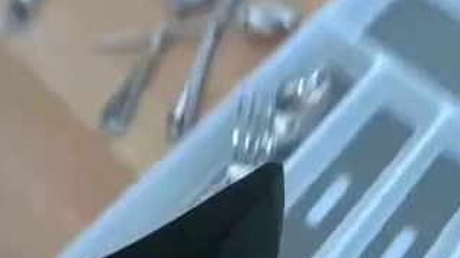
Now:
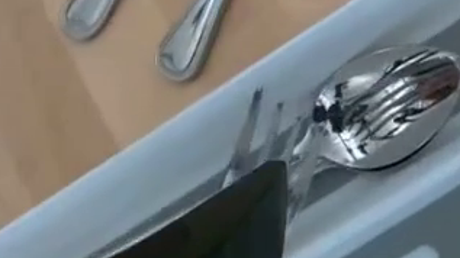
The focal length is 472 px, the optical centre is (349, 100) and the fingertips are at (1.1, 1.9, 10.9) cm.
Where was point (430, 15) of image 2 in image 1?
[305, 65]
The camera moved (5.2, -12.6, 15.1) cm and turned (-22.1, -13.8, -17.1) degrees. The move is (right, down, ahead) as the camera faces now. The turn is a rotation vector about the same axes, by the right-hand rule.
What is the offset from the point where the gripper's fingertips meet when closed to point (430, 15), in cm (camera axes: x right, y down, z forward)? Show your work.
Same point in image 1: (305, 65)
Lens distortion: small
Without the rotation = (305, 65) rotated by (22.1, 13.8, 17.1) degrees = (464, -128)
Shift in y = -128 − 15 = -143 px
Pixels from centre = -128 − 100 = -228 px
Depth = (focal length × move down − pixels from centre × move ahead) ÷ shift = (472 × (-12.6) − (-228) × 15.1) ÷ (-143) = (-5947.2 − (-3442.8)) ÷ (-143) = -2504.4 ÷ (-143) = 17.5 cm
Right of the camera = (x − centre x) × depth ÷ focal length = (430 − 349) × 17.5 ÷ 472 = 3.0 cm
Down from the camera = (y − centre y) × depth ÷ focal length = (15 − 100) × 17.5 ÷ 472 = -3.2 cm
Offset = (right, down, depth) − fingertips = (3.0, -3.2, 17.5) − (1.1, 1.9, 10.9) = (1.9, -5.1, 6.6) cm
If I closed now, would that point be between the fingertips? no
